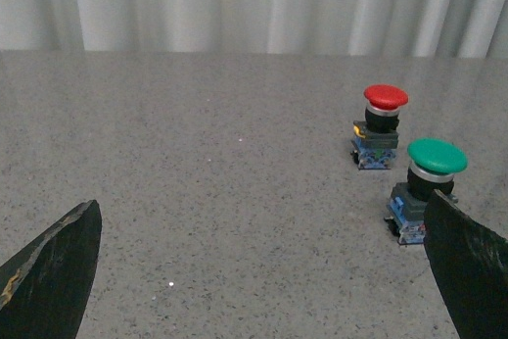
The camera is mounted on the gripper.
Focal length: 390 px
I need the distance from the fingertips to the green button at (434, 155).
Right now, the green button at (434, 155) is 0.218m from the gripper tips.
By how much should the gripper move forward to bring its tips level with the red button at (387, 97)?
In the pointing direction, the distance still to close between the jaws and the red button at (387, 97) is 0.236m.
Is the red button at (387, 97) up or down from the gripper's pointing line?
In the end effector's frame, pointing straight at the red button at (387, 97) requires the gripper to move down.
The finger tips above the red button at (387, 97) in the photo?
No.
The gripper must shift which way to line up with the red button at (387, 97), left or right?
From the hand's current position, the red button at (387, 97) is to the right.
